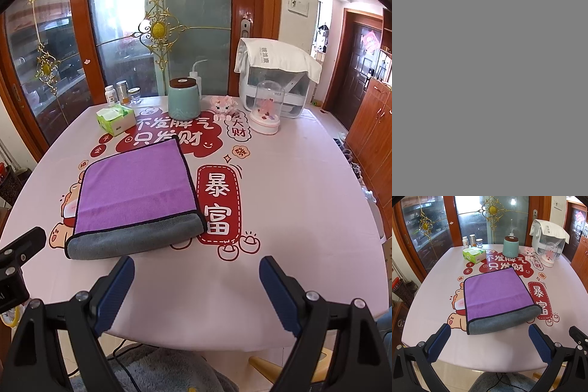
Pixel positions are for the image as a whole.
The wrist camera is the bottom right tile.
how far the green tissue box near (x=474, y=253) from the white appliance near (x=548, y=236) Straight line: 0.570 meters.
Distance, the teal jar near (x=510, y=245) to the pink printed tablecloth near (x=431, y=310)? Around 0.578 meters, point to point.
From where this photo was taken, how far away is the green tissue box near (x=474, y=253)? The depth is 0.528 meters.
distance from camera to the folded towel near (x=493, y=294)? 0.411 meters from the camera.
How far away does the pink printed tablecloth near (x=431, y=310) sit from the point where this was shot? That's 0.374 meters.
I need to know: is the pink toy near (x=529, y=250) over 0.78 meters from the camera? no
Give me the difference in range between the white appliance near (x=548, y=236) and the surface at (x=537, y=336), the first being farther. 0.415 meters farther.
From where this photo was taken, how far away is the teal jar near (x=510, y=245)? About 0.524 meters from the camera.
